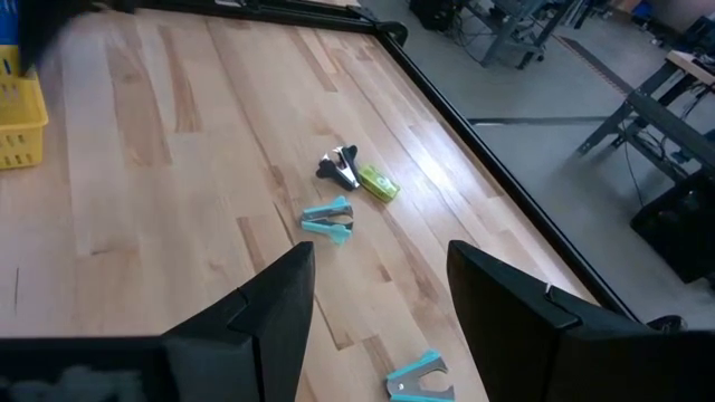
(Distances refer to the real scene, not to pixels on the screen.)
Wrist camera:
The direct distance between the spot at pixel (x=275, y=98) and the spot at pixel (x=54, y=70) works out to 0.251 m.
From where the picture was taken, the spot at pixel (x=54, y=70) is about 0.407 m away.
A straight line from the spot at pixel (x=46, y=38) to the spot at pixel (x=105, y=254) would be 0.171 m long.
